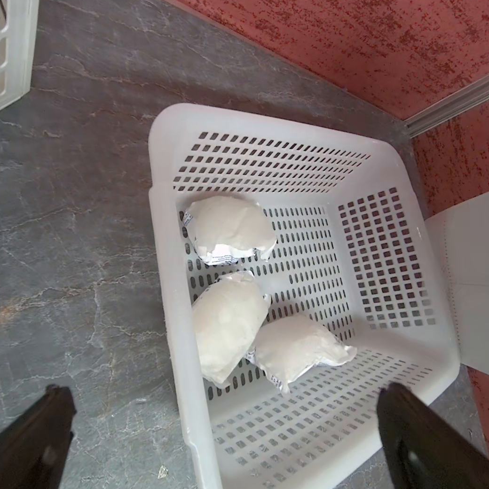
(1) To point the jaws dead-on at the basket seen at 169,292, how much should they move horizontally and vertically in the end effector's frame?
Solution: left: 34 mm, then down: 33 mm
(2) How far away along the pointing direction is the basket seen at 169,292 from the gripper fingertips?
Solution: about 89 mm
